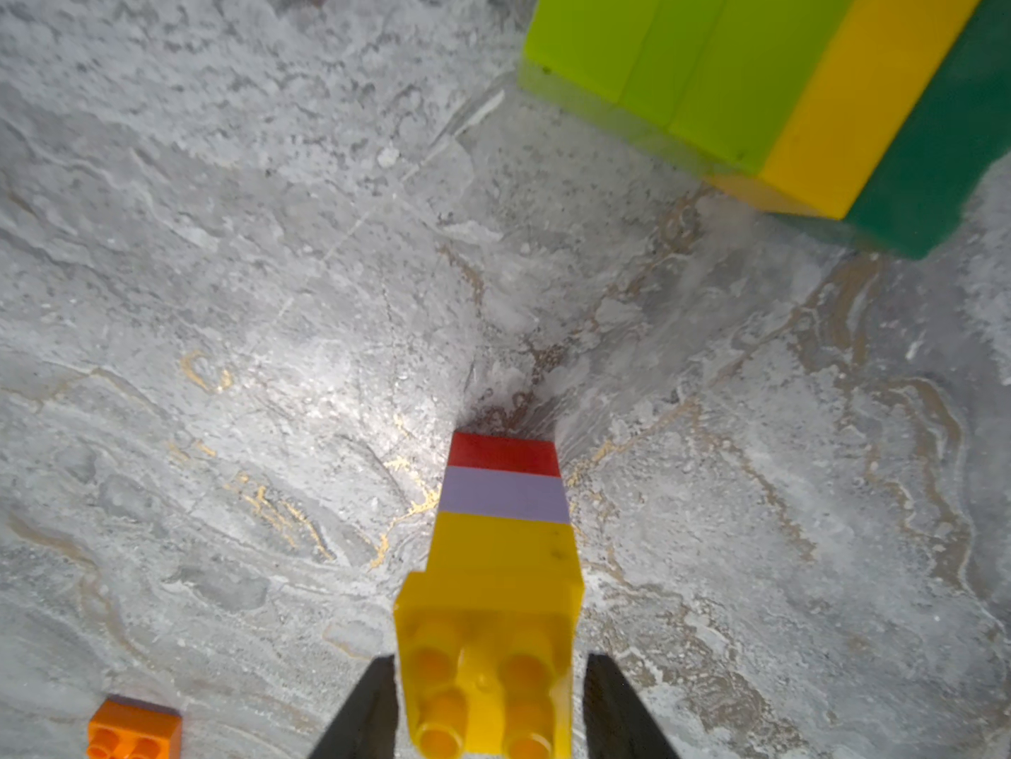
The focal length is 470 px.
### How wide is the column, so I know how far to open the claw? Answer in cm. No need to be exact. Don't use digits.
three centimetres

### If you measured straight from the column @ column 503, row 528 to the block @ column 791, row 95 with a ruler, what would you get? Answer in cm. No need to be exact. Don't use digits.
nine centimetres

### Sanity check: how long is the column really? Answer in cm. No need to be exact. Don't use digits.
eight centimetres

